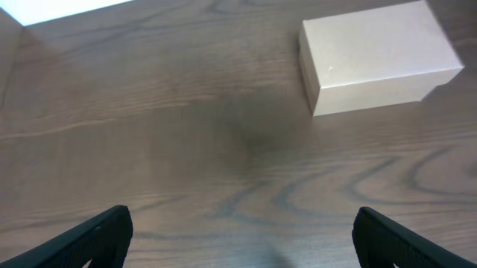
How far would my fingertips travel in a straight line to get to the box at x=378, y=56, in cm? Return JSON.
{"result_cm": 36.0}
